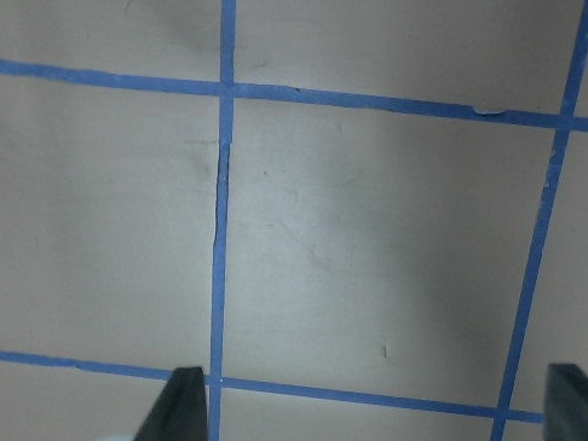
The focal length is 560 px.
1. Along the viewing direction, how far away is pixel column 111, row 41? Reply in plain English.
The range from the camera to pixel column 111, row 41 is 41.2 centimetres.
2. Pixel column 546, row 143: more than 31 centimetres from the lens or not? Yes or no?
Yes.
3. Along the viewing direction, how far away is pixel column 546, row 268? Reply in plain English.
In camera coordinates, pixel column 546, row 268 has a depth of 41.5 centimetres.
4. I want to know how far pixel column 358, row 157 is from the camera. Reply in plain English.
The range from the camera to pixel column 358, row 157 is 41.1 centimetres.
5. Pixel column 155, row 105 — depth? Reply in plain English.
The estimated depth of pixel column 155, row 105 from the camera is 41.9 centimetres.
